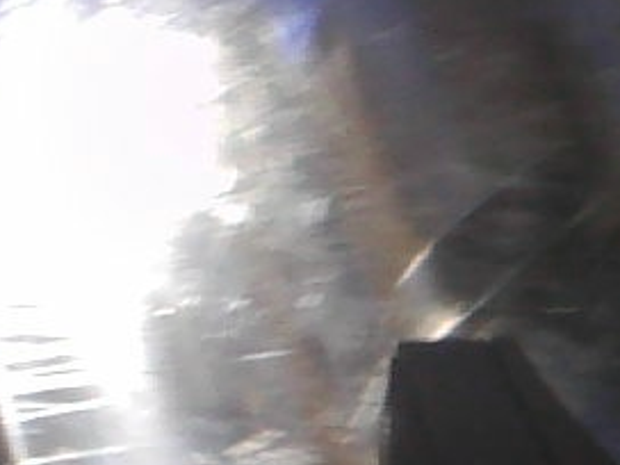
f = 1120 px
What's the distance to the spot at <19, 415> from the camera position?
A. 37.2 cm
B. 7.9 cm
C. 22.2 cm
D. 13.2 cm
C. 22.2 cm
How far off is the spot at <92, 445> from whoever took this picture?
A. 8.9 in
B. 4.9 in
A. 8.9 in
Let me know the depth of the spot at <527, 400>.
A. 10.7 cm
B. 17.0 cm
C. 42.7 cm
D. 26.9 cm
A. 10.7 cm
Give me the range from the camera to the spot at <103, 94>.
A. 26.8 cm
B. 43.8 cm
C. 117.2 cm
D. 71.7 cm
A. 26.8 cm
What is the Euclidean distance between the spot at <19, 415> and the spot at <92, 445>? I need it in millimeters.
15 mm
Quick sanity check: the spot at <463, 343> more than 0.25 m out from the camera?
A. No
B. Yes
A. No
